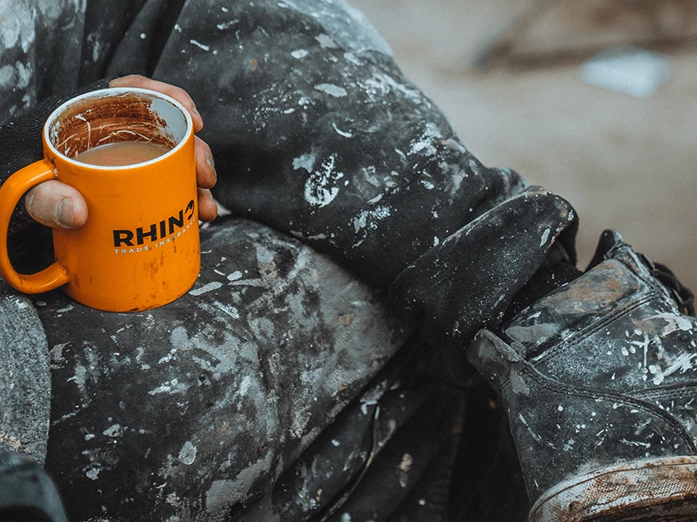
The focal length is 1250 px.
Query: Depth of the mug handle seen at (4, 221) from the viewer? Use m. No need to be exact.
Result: 0.59 m.
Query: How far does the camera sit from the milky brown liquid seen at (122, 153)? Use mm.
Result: The milky brown liquid seen at (122, 153) sits about 624 mm away.
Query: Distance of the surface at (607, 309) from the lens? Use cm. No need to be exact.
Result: Estimated at 70 cm.
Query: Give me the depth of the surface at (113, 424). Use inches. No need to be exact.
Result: About 25 in.
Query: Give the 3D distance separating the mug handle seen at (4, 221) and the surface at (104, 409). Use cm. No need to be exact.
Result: Looks like 11 cm.
